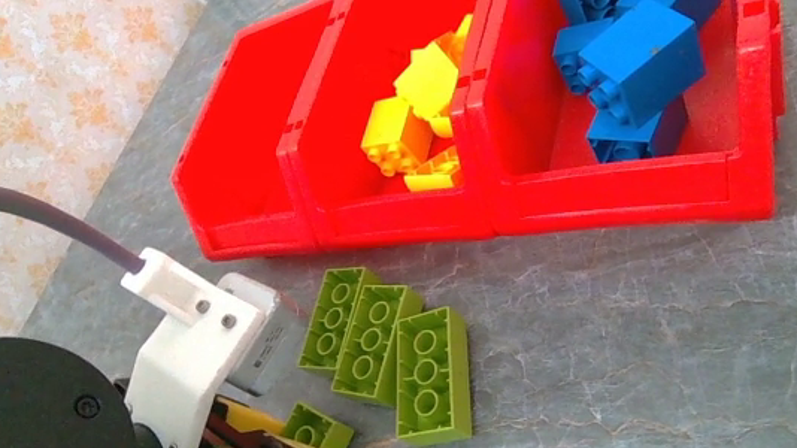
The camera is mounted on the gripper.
After the wrist spins the camera 360 degrees about its viewing axis, where does the blue lego near <638, 66> appear, left or right? Right.
Hit the blue lego near <638, 66> sideways toward the nearest side edge of the frame. Which way is that, right or left? Right.
